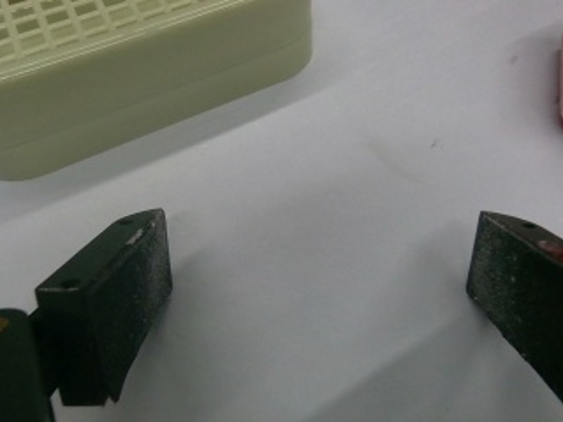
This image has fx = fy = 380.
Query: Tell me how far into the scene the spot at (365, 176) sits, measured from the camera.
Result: 0.12 m.
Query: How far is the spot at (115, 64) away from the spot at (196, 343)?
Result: 0.08 m.
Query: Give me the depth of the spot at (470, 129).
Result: 0.13 m.
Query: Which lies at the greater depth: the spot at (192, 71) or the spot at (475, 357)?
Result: The spot at (192, 71).
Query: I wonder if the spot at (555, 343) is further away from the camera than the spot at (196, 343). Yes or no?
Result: No.
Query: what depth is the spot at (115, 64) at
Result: 0.10 m.
